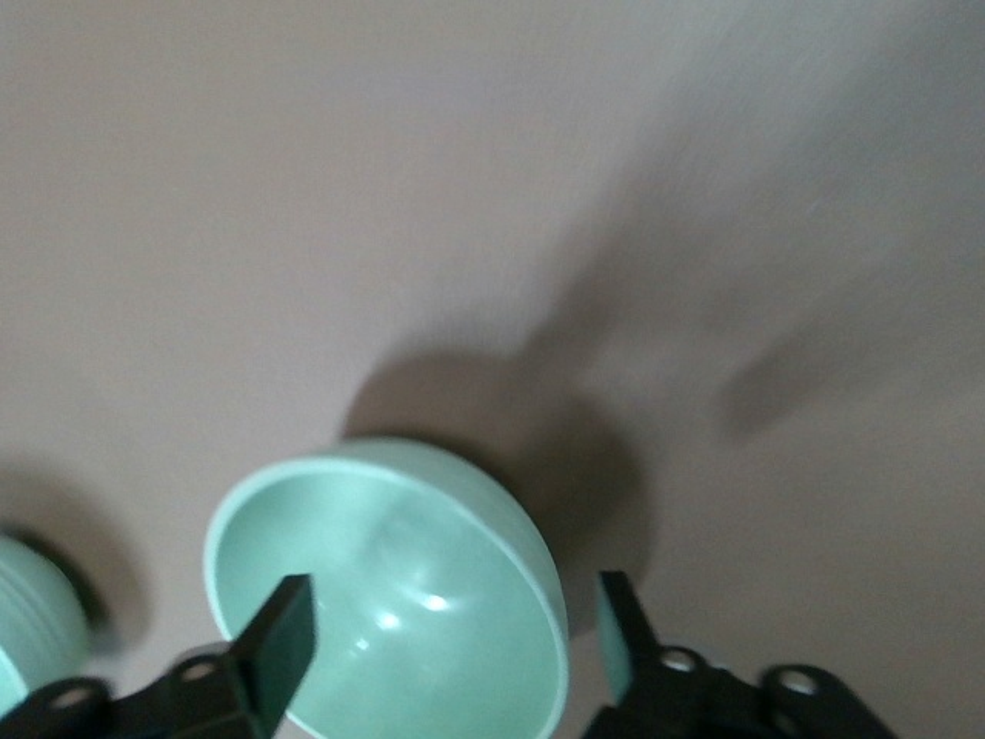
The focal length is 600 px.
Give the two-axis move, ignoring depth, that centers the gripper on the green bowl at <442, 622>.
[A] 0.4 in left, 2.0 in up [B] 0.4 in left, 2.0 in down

B

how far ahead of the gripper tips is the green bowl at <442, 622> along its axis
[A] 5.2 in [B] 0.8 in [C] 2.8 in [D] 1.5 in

C

